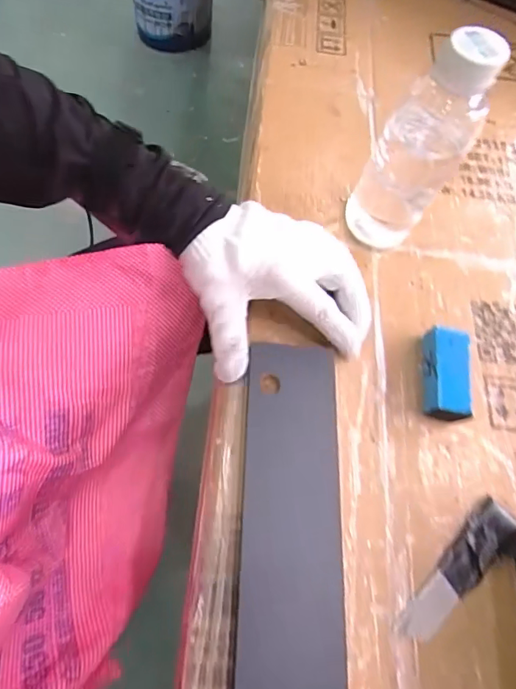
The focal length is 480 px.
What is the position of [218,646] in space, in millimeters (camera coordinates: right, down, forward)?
(-25, 164, 314)

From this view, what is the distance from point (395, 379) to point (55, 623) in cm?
35.6

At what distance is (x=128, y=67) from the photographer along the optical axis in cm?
142.1

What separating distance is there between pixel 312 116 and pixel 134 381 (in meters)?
0.308

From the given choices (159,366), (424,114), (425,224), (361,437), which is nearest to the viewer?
(424,114)

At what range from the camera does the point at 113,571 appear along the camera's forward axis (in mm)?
500

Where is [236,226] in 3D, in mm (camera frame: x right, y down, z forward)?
(-16, -85, 325)

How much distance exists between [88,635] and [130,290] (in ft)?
0.962

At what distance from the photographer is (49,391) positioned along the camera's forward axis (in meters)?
0.403

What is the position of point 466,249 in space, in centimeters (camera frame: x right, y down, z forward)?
(17.6, -8.5, 41.2)

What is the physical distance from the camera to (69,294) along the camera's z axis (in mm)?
412

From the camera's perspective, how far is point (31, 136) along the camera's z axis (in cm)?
26.7

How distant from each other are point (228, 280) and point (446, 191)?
0.237 m

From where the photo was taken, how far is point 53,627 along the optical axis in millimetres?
455

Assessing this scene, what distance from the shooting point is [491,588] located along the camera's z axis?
340 mm

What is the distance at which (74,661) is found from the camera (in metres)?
0.437

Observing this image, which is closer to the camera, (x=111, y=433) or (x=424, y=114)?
(x=424, y=114)

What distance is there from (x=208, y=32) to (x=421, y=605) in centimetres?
147.9

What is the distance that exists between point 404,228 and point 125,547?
403 millimetres

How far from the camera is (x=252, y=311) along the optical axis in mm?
374

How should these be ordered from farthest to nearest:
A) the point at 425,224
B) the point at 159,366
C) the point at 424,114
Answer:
1. the point at 159,366
2. the point at 425,224
3. the point at 424,114

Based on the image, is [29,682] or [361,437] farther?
[29,682]
